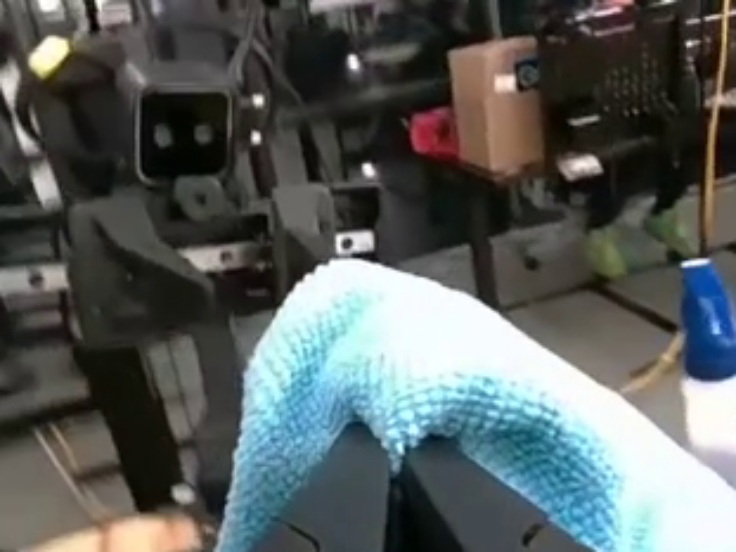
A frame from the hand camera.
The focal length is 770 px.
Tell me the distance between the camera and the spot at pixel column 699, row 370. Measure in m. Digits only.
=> 0.51
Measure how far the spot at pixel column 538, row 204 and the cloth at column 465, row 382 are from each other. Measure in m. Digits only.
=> 3.80
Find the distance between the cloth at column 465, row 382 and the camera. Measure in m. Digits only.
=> 0.10
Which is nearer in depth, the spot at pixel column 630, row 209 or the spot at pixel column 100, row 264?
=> spot at pixel column 100, row 264
